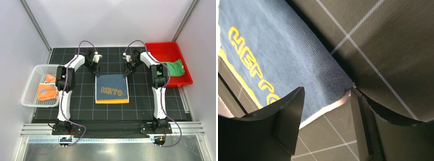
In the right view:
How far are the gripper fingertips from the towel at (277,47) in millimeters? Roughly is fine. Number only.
95
